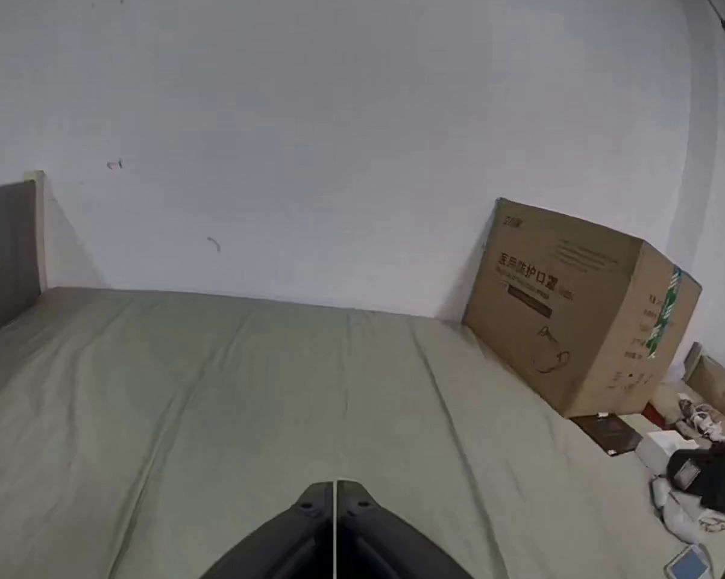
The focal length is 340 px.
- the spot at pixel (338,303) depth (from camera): 1143 millimeters.
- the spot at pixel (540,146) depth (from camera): 1147 millimeters.
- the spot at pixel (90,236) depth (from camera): 826 millimeters.
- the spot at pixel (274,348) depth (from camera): 768 millimeters.
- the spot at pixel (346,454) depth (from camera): 489 millimeters.
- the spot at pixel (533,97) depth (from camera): 1078 millimeters.
